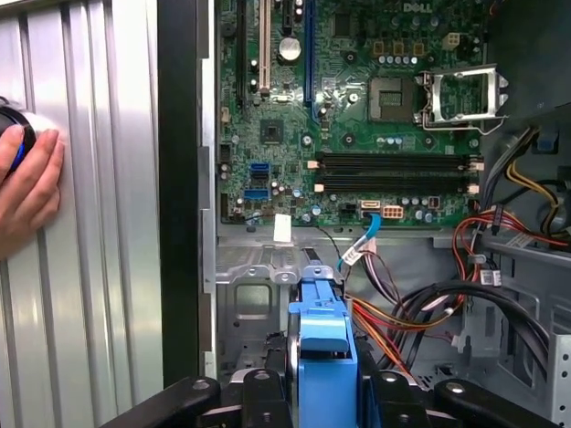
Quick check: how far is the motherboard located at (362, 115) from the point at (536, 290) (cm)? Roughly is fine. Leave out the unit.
20
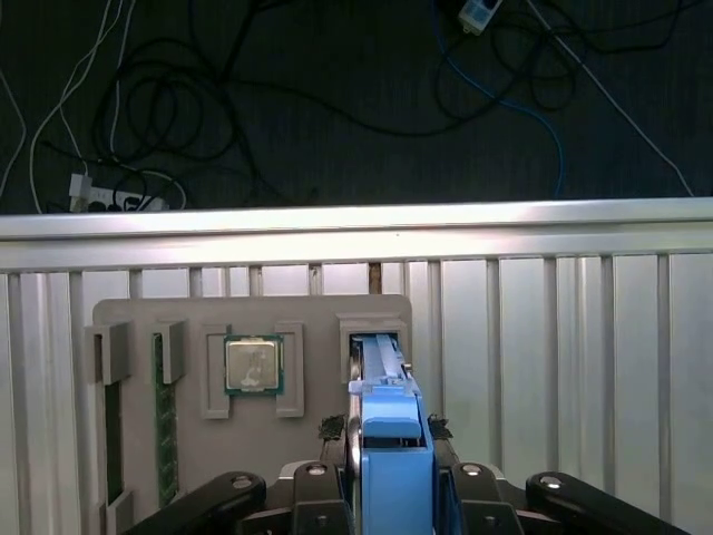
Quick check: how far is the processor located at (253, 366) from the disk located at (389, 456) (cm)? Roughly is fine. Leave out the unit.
17
